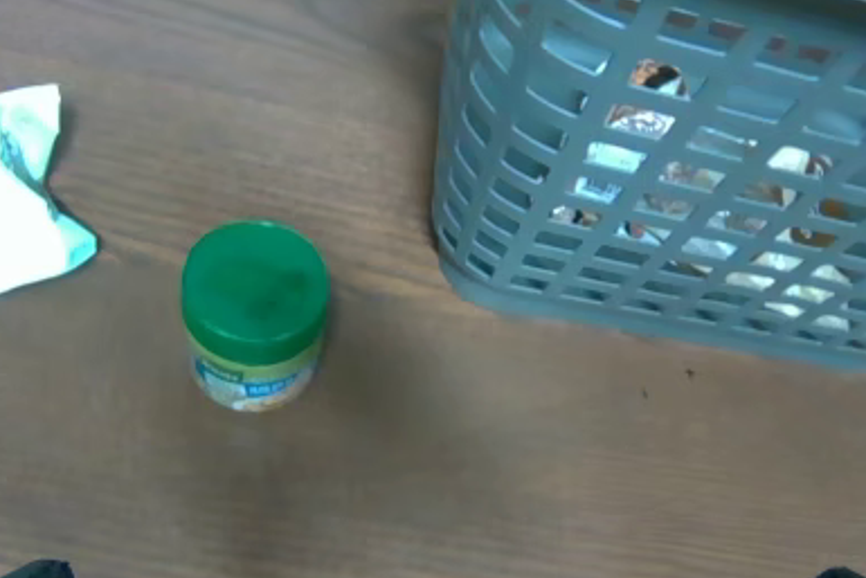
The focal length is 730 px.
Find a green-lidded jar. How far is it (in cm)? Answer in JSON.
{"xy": [255, 275], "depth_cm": 33.1}
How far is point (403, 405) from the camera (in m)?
0.409
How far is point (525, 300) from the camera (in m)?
0.436
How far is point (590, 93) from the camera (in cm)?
27.1
